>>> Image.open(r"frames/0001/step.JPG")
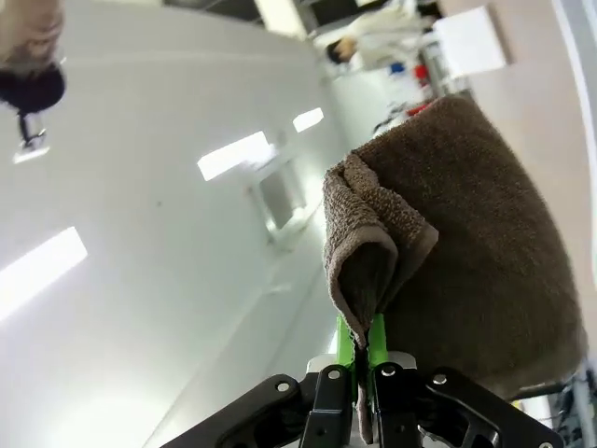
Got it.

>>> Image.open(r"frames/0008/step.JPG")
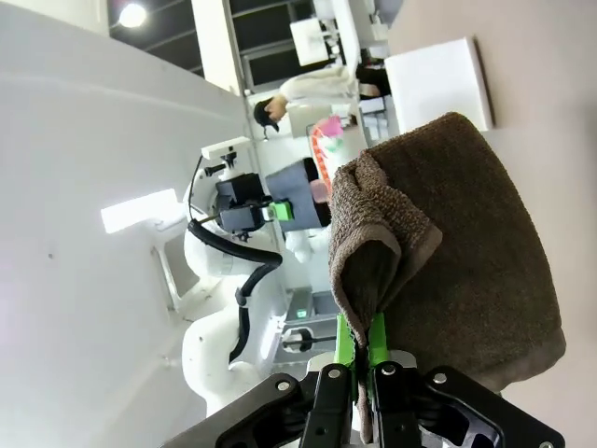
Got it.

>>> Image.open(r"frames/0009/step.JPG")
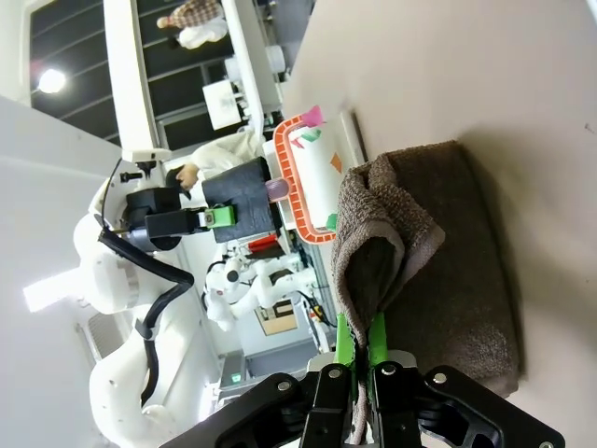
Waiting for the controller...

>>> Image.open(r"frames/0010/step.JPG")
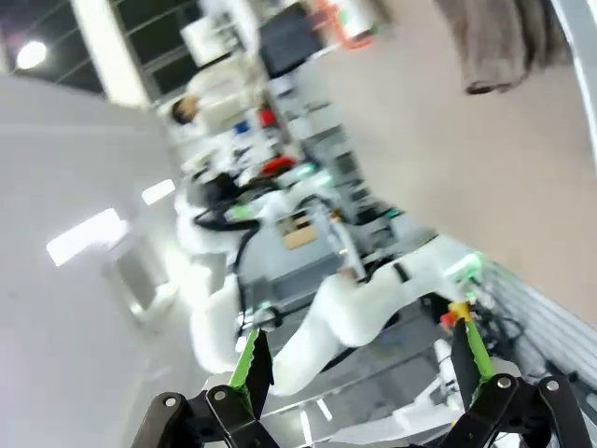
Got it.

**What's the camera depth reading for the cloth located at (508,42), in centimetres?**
21.4

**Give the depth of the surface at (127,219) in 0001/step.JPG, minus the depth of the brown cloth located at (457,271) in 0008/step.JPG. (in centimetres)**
164.7

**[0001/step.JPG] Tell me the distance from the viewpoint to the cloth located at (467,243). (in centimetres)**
13.8

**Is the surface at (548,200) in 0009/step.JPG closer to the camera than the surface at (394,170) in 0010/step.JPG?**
Yes

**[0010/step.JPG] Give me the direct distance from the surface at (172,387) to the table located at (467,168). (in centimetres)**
280.2

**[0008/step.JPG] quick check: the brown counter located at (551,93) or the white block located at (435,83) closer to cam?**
brown counter

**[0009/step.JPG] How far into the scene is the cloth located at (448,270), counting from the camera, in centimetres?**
14.5

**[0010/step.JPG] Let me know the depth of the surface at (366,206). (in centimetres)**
226.6

